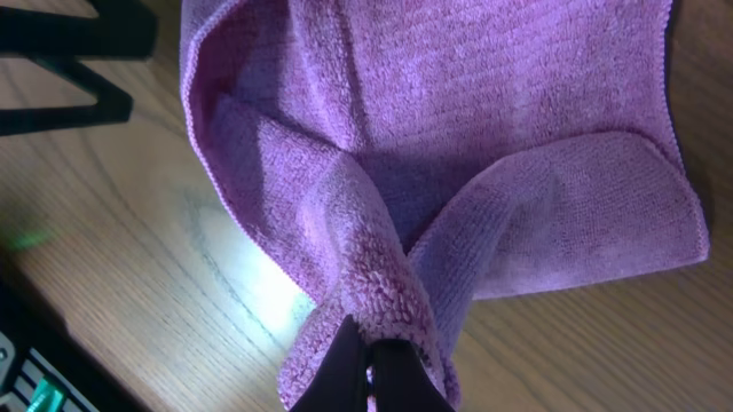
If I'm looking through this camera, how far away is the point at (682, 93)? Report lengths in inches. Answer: 6.4 in
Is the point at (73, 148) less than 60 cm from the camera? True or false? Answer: true
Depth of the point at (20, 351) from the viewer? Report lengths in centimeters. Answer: 27.4 cm
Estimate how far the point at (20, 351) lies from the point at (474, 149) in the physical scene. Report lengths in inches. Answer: 13.8 in
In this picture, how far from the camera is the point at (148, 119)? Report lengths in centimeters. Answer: 23.8 cm
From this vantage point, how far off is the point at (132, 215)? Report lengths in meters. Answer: 0.254 m
